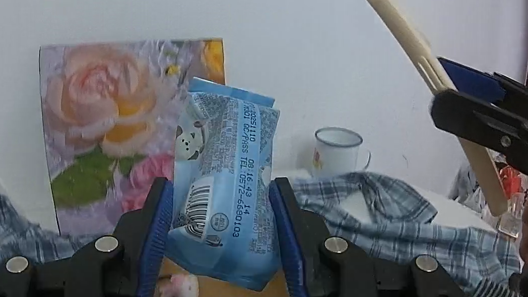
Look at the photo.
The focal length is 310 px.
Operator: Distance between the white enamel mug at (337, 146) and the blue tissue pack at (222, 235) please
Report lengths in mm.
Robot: 549
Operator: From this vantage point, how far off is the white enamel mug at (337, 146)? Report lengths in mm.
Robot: 586
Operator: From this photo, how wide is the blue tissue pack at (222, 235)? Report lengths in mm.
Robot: 33
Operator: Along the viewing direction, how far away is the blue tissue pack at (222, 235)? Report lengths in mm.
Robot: 90
